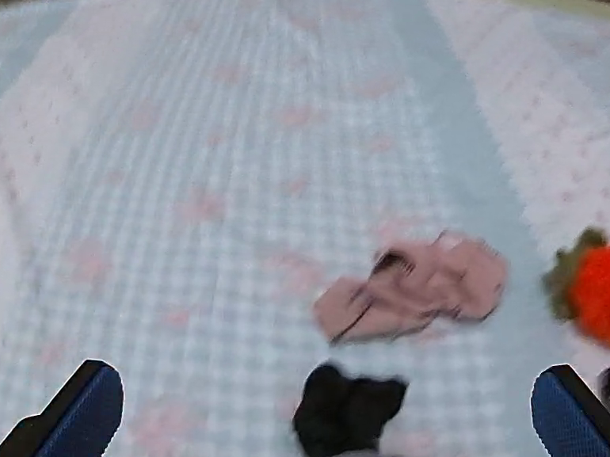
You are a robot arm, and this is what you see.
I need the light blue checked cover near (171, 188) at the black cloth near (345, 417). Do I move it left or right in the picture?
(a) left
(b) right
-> b
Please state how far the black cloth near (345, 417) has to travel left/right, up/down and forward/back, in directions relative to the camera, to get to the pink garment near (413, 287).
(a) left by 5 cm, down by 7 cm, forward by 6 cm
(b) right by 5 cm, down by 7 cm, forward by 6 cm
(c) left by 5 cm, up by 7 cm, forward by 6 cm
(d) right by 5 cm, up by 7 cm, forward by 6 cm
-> d
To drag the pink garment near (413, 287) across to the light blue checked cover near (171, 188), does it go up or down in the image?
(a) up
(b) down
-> a
